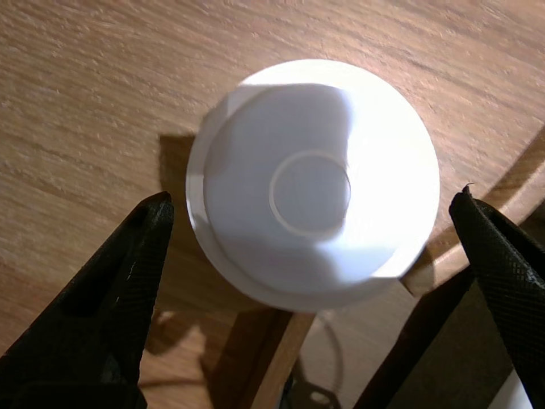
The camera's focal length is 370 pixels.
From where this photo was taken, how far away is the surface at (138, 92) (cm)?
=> 17 centimetres
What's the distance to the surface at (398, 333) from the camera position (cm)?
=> 82 centimetres
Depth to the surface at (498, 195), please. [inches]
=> 6 inches
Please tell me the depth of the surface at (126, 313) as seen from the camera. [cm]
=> 8 centimetres
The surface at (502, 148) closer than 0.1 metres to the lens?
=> no
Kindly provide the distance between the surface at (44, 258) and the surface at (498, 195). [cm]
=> 22 centimetres
